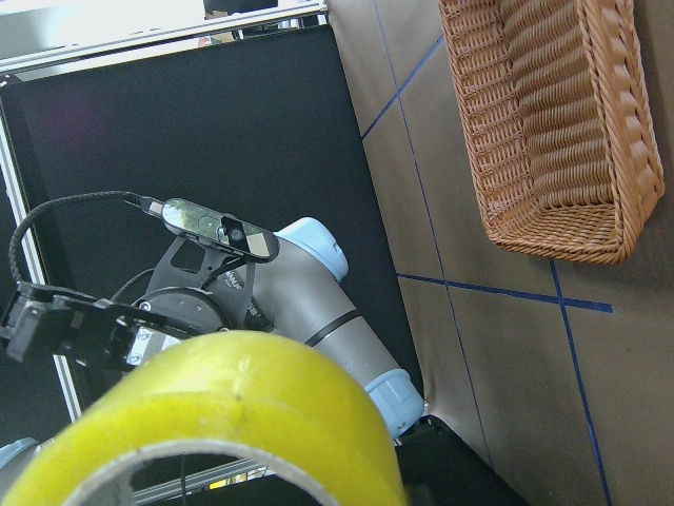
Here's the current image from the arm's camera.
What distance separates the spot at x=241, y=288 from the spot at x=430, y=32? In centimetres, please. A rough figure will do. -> ~58 centimetres.
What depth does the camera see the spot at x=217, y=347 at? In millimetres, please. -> ~133 millimetres.
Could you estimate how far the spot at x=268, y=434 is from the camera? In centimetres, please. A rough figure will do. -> ~10 centimetres.
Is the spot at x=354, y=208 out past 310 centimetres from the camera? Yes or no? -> No.
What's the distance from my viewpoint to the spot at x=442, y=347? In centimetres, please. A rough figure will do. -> ~113 centimetres.
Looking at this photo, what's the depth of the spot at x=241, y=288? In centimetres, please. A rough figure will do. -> ~40 centimetres.
